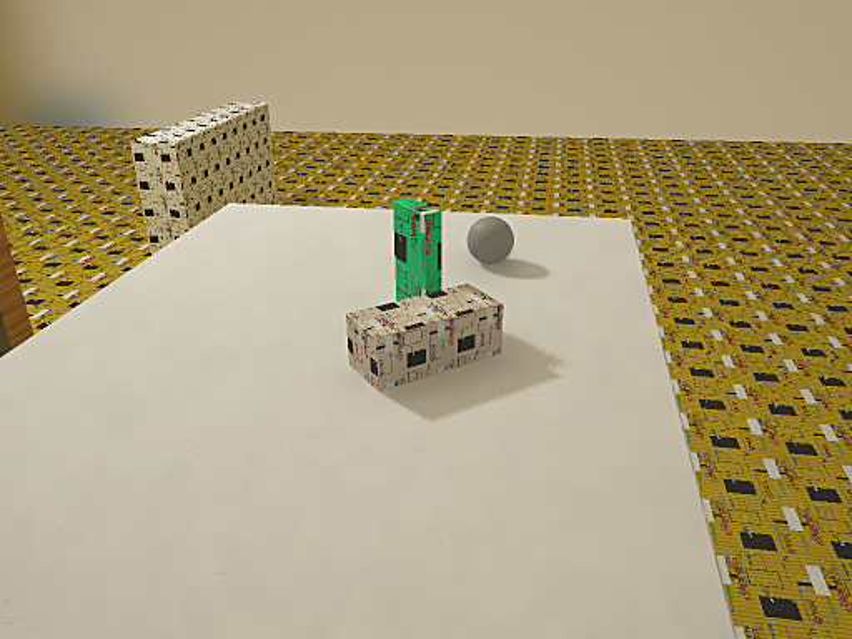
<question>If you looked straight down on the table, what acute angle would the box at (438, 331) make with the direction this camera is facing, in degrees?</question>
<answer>59</answer>
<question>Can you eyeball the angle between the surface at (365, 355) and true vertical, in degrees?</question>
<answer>0</answer>
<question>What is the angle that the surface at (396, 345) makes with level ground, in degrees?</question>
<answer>90</answer>
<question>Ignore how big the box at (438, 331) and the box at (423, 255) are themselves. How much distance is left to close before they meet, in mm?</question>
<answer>35</answer>
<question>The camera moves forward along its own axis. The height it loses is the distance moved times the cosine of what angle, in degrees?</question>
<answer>65</answer>
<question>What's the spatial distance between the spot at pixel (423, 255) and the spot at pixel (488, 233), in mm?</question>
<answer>164</answer>
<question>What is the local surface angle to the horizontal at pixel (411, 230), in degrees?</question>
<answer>90</answer>
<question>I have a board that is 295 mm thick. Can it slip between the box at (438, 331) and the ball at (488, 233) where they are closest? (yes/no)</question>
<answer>no</answer>
